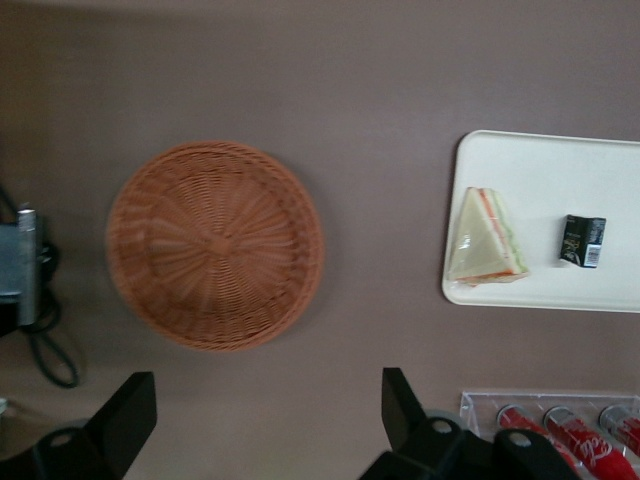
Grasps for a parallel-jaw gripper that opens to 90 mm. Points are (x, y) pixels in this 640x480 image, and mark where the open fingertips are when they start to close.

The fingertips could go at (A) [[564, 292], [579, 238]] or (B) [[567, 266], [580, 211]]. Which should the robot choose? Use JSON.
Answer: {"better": "B", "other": "finger_hits_object"}

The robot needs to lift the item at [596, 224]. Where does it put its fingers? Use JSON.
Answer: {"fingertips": [[570, 268], [579, 210]]}

